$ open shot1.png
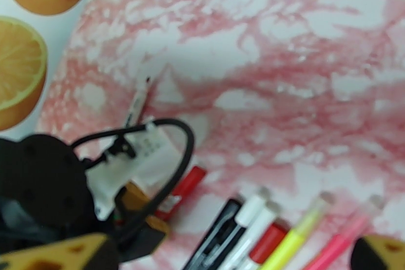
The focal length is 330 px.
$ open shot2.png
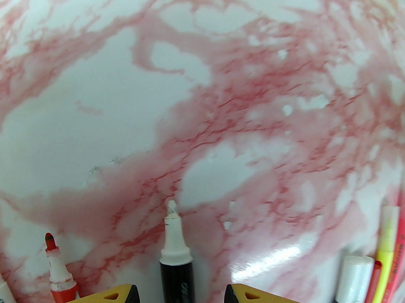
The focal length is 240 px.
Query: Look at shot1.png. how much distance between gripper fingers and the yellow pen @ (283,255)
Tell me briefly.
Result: Around 18.1cm to the yellow pen @ (283,255).
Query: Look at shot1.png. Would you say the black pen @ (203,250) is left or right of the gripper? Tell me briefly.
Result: Looks like left.
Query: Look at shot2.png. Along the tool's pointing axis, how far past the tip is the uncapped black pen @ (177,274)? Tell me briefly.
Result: 0.5cm in the pointing direction.
